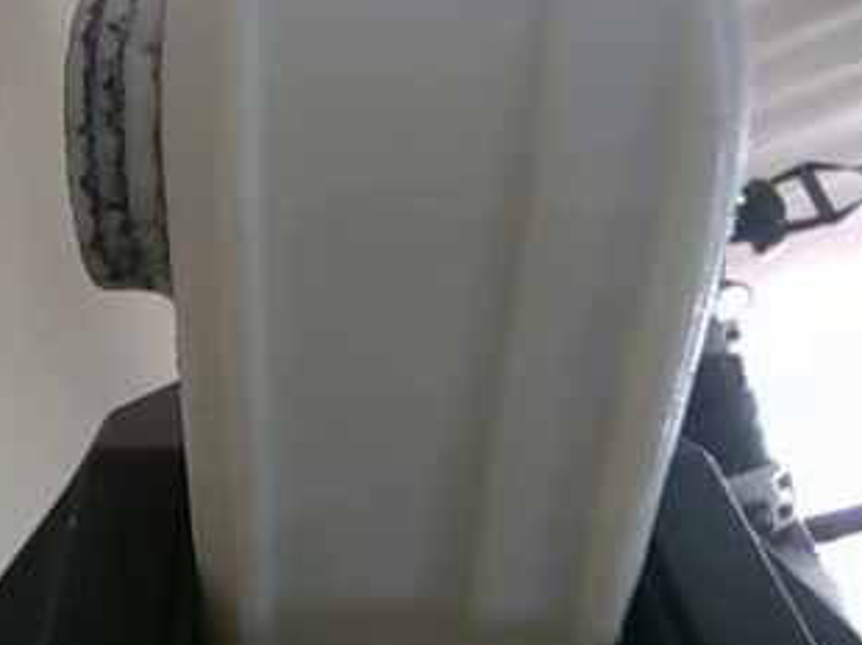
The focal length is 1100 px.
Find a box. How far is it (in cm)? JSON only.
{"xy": [449, 362], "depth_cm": 5.5}
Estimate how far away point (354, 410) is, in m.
0.06
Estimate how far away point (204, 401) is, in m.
0.06
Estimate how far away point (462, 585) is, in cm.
5.9
